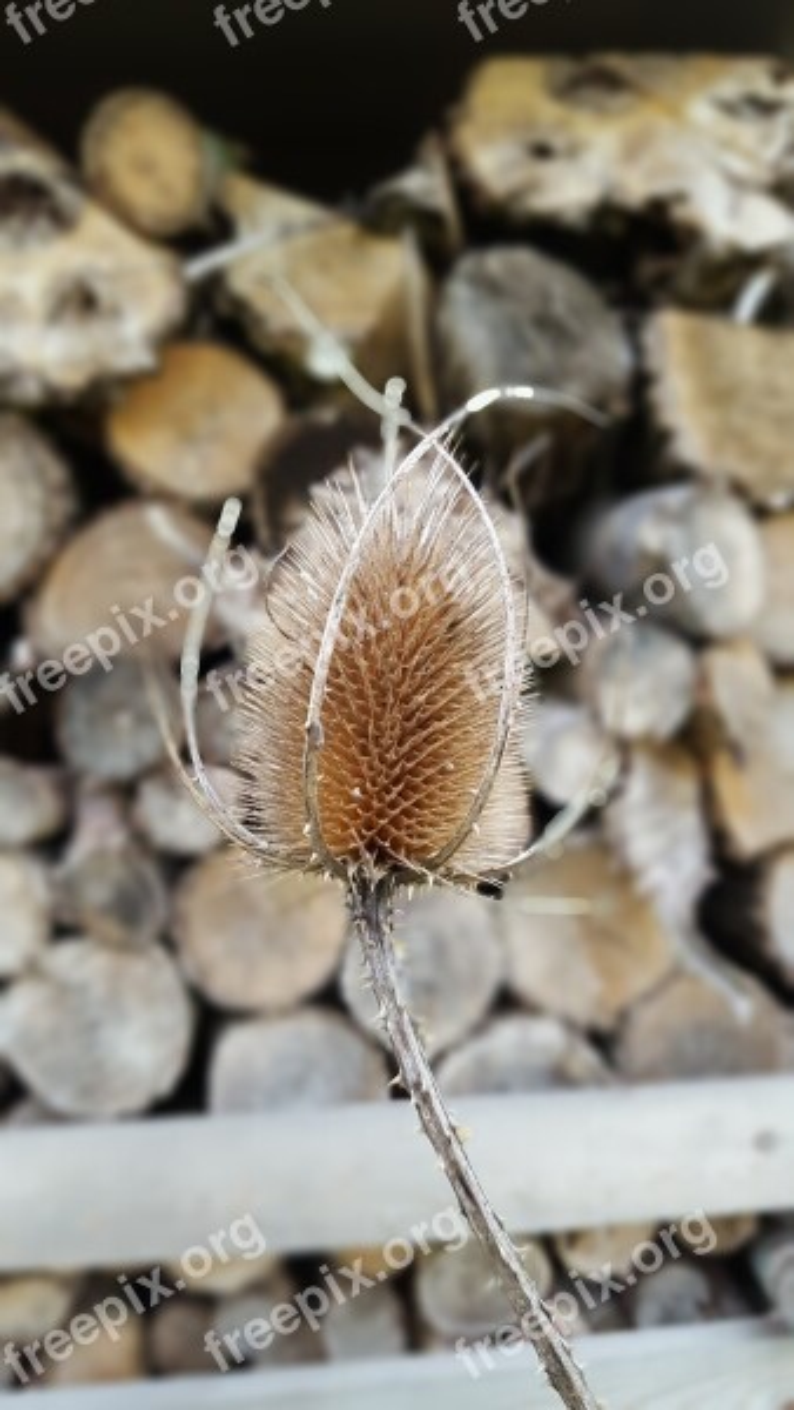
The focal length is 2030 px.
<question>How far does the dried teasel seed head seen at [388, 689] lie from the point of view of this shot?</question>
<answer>0.312 m</answer>
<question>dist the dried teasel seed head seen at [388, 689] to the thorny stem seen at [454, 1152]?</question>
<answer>0.070 m</answer>
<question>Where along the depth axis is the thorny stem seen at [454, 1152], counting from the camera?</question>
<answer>0.301 m</answer>
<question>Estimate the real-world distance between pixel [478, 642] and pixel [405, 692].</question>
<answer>0.015 m</answer>
